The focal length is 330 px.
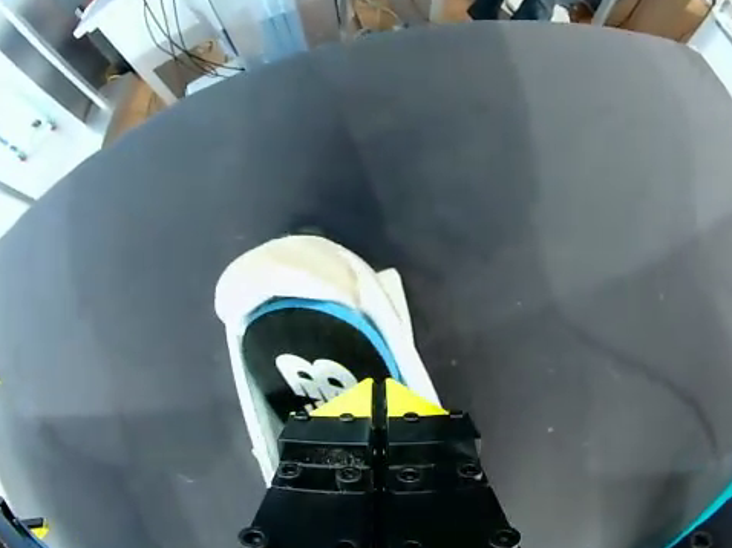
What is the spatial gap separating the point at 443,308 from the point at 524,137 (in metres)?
0.158

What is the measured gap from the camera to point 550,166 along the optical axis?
222 millimetres

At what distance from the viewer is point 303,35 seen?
1.601ft

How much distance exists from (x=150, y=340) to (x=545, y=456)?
32.3cm

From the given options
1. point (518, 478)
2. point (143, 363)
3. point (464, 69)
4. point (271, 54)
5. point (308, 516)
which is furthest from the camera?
point (271, 54)

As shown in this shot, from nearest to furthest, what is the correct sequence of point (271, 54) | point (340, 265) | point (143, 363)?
point (340, 265)
point (143, 363)
point (271, 54)

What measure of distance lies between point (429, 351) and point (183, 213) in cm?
22.4

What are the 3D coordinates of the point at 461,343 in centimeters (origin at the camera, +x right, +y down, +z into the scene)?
(6.3, 4.7, 20.6)

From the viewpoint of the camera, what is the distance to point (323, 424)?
0.282ft

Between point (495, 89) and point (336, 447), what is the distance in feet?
0.954

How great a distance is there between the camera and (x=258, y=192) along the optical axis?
9.34 inches

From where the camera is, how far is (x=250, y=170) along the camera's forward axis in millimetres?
241

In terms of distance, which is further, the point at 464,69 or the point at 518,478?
the point at 464,69

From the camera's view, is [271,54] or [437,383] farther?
[271,54]

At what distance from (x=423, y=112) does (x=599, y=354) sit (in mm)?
238

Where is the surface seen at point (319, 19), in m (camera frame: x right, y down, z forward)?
(-0.099, -0.496, 0.486)

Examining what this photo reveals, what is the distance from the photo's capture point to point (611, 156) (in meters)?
0.219

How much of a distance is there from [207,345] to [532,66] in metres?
0.382

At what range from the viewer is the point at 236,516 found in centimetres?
19.4

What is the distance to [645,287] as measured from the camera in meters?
0.198

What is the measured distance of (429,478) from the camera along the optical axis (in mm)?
66

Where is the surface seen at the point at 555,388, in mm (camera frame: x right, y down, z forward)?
(134, 84, 194)

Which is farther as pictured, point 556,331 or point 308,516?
point 556,331
